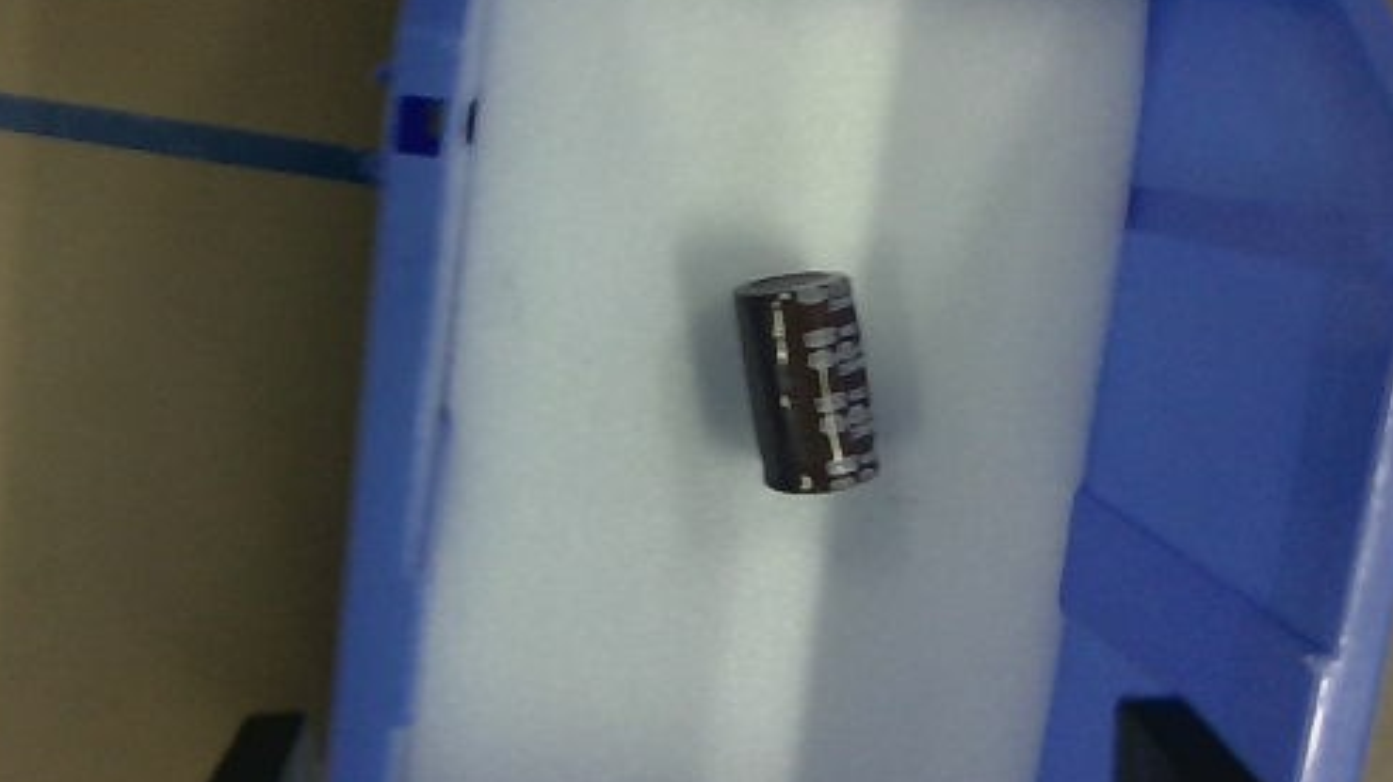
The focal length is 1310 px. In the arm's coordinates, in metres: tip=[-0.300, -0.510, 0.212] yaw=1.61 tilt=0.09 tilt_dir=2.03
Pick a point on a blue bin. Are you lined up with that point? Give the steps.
Blue bin: at (1309, 187)
Going straight down, the gripper lands at: (596, 427)
Offset right in the image ~ 0.156 m
Offset up in the image ~ 0.063 m
Image right, in the arm's axes = (cos(yaw), sin(yaw)) = (cos(1.61), sin(1.61)) = (-0.039, 0.999)
Image up, in the arm's axes = (-sin(yaw), cos(yaw)) = (-0.999, -0.039)
Move = offset right * image right + offset up * image up = 0.156 * (-0.039, 0.999) + 0.063 * (-0.999, -0.039) = (-0.069, 0.153) m
Goal = tip + move = (-0.300, -0.510) + (-0.069, 0.153) = (-0.369, -0.357) m
Distance to move = sqrt((-0.069)**2 + 0.153**2) = 0.168 m
Lined up (within 0.02 m)? 0.168 >= 0.02, so no
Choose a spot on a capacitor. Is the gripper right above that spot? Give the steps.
Capacitor: at (801, 323)
Going straight down, the gripper lands at: (596, 427)
Offset right in the image ~ 0.051 m
Offset up in the image ~ 0.030 m
Image right, in the arm's axes = (cos(yaw), sin(yaw)) = (cos(1.61), sin(1.61)) = (-0.039, 0.999)
Image up, in the arm's axes = (-sin(yaw), cos(yaw)) = (-0.999, -0.039)
Move = offset right * image right + offset up * image up = 0.051 * (-0.039, 0.999) + 0.030 * (-0.999, -0.039) = (-0.032, 0.050) m
Goal = tip + move = (-0.300, -0.510) + (-0.032, 0.050) = (-0.332, -0.460) m
Distance to move = sqrt((-0.032)**2 + 0.050**2) = 0.059 m
Lined up (within 0.02 m)? 0.059 >= 0.02, so no
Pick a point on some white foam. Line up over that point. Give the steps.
White foam: at (710, 687)
Going straight down, the gripper lands at: (596, 427)
Offset right in the image ~ 0.031 m
Offset up in the image ~ -0.075 m
Image right, in the arm's axes = (cos(yaw), sin(yaw)) = (cos(1.61), sin(1.61)) = (-0.039, 0.999)
Image up, in the arm's axes = (-sin(yaw), cos(yaw)) = (-0.999, -0.039)
Move = offset right * image right + offset up * image up = 0.031 * (-0.039, 0.999) + (-0.075) * (-0.999, -0.039) = (0.074, 0.034) m
Goal = tip + move = (-0.300, -0.510) + (0.074, 0.034) = (-0.226, -0.476) m
Distance to move = sqrt(0.074**2 + 0.034**2) = 0.081 m
Lined up before the move (within 0.02 m)? 0.081 >= 0.02, so no
